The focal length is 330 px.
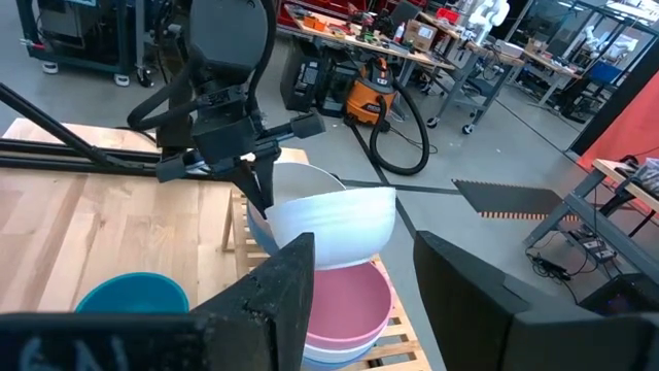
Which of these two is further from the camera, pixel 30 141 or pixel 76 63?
pixel 76 63

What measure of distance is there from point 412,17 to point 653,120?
9.689ft

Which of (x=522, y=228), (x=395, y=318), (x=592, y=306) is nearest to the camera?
(x=395, y=318)

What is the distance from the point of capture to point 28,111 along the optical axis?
63.4 centimetres

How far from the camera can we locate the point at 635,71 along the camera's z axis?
158.03 inches

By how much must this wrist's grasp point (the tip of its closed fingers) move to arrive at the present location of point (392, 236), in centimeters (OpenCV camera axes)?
(40.6, 31.0, 211.9)

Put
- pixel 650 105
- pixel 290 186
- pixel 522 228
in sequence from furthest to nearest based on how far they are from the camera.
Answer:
pixel 650 105, pixel 522 228, pixel 290 186

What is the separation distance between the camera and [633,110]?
3928 millimetres

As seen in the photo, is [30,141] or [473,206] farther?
[473,206]

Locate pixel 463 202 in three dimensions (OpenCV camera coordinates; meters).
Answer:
(1.142, 0.128, 2.841)

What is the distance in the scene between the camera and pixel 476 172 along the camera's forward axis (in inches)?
131.45

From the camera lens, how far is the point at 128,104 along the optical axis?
2.386m

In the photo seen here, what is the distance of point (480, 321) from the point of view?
0.067m

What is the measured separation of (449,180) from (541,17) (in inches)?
170.46

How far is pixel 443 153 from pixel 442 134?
424 millimetres

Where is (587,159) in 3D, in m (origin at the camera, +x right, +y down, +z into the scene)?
(3.481, -0.384, 4.456)

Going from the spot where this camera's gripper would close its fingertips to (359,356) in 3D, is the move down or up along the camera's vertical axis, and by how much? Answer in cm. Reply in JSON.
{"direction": "down", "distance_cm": 16.4}

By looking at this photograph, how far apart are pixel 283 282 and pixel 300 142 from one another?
8.916 ft

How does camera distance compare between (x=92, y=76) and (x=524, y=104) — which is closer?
(x=92, y=76)

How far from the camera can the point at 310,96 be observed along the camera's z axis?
3.112 meters

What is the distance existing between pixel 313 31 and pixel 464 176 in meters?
1.936

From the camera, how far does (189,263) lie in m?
0.662

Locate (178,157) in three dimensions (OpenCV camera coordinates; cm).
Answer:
(-16.0, -3.2, 34.8)

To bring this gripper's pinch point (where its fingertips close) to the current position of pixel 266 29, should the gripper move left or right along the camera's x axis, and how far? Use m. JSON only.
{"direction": "left", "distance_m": 0.065}

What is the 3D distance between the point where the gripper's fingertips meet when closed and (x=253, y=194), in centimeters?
27.6

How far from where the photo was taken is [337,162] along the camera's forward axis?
270.7 cm

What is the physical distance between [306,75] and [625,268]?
2.833 meters
